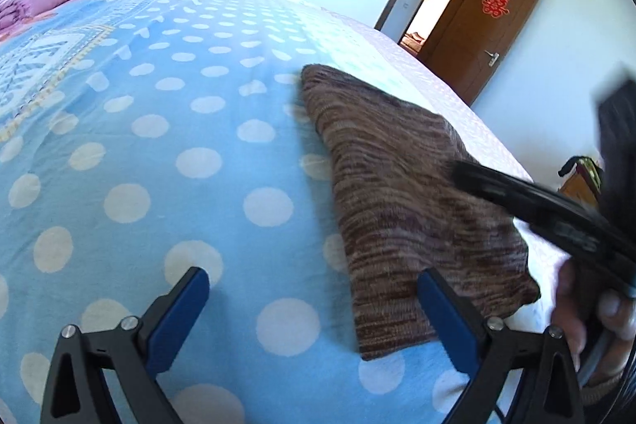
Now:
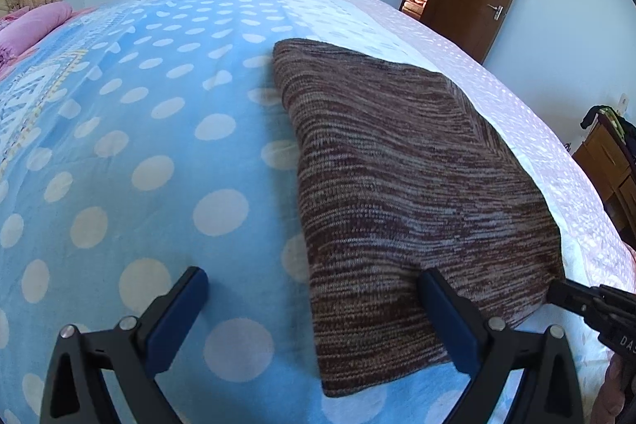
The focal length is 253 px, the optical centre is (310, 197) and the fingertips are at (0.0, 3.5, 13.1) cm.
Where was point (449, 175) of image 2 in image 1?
[441, 198]
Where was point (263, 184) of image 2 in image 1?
[304, 189]
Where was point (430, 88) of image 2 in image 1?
[431, 127]
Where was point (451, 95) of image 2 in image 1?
[447, 135]
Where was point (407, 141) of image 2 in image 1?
[412, 168]
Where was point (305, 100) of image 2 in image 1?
[338, 127]
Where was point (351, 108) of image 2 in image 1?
[374, 137]
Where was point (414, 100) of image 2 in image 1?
[417, 135]
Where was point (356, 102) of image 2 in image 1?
[376, 132]
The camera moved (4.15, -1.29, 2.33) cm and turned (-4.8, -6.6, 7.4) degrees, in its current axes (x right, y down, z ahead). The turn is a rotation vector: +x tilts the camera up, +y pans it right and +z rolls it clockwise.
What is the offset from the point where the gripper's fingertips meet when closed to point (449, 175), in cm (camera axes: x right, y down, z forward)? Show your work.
Match in image 1: (441, 198)
Lens distortion: too large to triangulate
Depth ~ 14.0 cm
Right of the camera ~ 8.6 cm
Down from the camera ~ -1.3 cm
Offset = (right, down, depth) - fingertips = (8.6, -1.3, 14.0) - (0.0, 3.5, 13.1) = (8.6, -4.8, 0.9) cm
Would the fingertips close on that exact spot? no
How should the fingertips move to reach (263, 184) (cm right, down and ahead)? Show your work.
Match in image 1: (304, 189)
Lens distortion: small
With the camera's turn undone = (304, 189) rotated by (4.8, 6.6, -7.4) degrees = (331, 167)
Shift in x = 331 - 263 = 68 px
Pixels from centre = 331 - 310 = 21 px
Depth = (focal length * move right - pixels from centre * move ahead) / shift = (253 * 4.15 - 21 * 2.33) / 68 = (1049.95 - 48.93) / 68 = 1001.02 / 68 = 14.7 cm
Right of the camera = (x - centre x) * depth / focal length = (263 - 310) * 14.7 / 253 = -2.7 cm
Down from the camera = (y - centre y) * depth / focal length = (184 - 197) * 14.7 / 253 = -0.8 cm
Offset = (right, down, depth) - fingertips = (-2.7, -0.8, 14.7) - (0.0, 3.5, 13.1) = (-2.7, -4.3, 1.6) cm
Would the fingertips close on that exact spot? no
